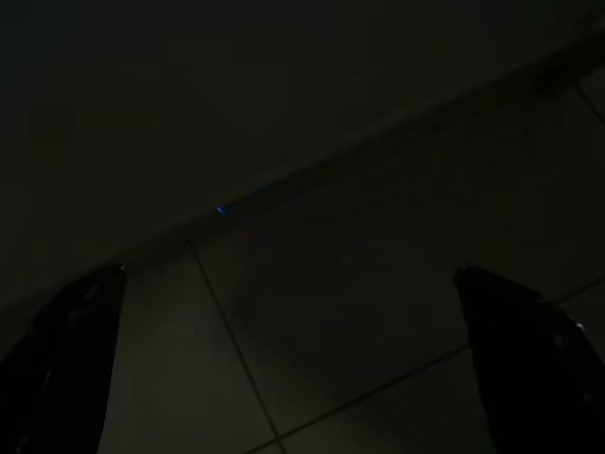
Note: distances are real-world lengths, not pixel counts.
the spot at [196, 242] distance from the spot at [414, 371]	32 centimetres.
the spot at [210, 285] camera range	71 centimetres.
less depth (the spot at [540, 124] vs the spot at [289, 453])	The spot at [289, 453].
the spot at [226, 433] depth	65 centimetres.
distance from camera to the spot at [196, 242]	72 centimetres.
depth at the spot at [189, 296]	70 centimetres.
